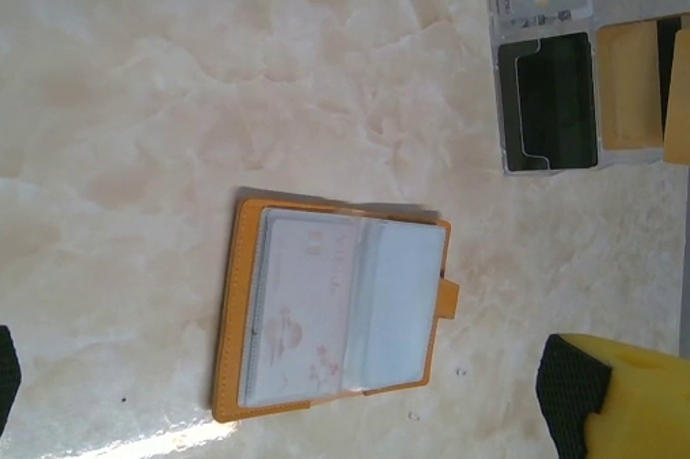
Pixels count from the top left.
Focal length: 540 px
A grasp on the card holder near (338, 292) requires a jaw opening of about 101 millimeters.
